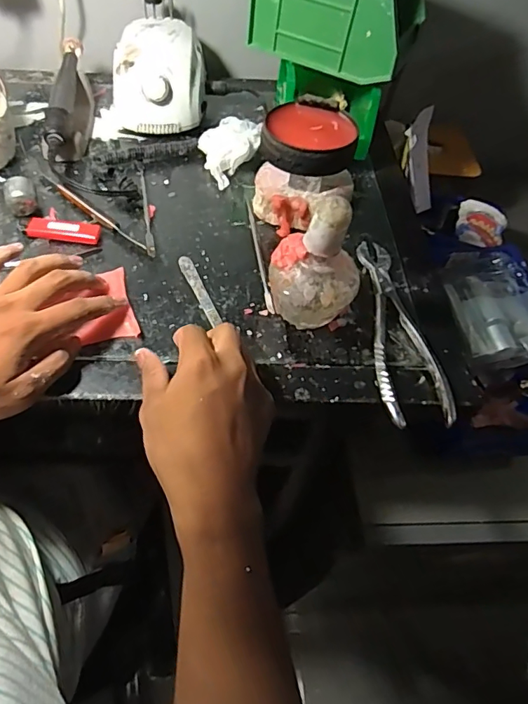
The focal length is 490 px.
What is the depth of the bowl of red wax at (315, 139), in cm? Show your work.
Edges: (261, 137), (358, 137)
Real size parallel to the image plane ≈ 7.7 cm
Size in pixels = 358 - 261 = 97 px
Depth = focal length * real size / size in pixels = 490 * 7.7 / 97 = 38.9 cm
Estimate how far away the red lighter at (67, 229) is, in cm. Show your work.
Edges: (25, 226), (100, 235)
Real size parallel to the image plane ≈ 7.5 cm
Size in pixels = sqrt((100 - 25)^2 + (235 - 226)^2) = 76 px
Depth = focal length * real size / size in pixels = 490 * 7.5 / 76 = 48.4 cm
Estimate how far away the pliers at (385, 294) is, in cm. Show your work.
Edges: (360, 242), (447, 427)
Real size parallel to the image plane ≈ 18.4 cm
Size in pixels = sqrt((447 - 360)^2 + (427 - 242)^2) = 204 px
Depth = focal length * real size / size in pixels = 490 * 18.4 / 204 = 44.2 cm
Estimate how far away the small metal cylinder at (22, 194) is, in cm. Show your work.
Edges: (20, 175), (20, 218)
Real size parallel to the image plane ≈ 4.3 cm
Size in pixels = 218 - 175 = 43 px
Depth = focal length * real size / size in pixels = 490 * 4.3 / 43 = 49.0 cm
